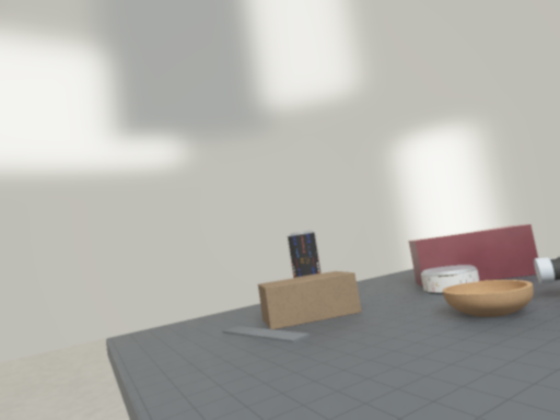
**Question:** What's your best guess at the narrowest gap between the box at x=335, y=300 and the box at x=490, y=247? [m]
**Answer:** 0.16

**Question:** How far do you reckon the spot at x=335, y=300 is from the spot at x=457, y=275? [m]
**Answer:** 0.20

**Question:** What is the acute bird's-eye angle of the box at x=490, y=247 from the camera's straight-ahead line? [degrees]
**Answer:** 81

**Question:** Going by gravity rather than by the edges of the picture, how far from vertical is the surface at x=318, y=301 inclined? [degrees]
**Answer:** 0

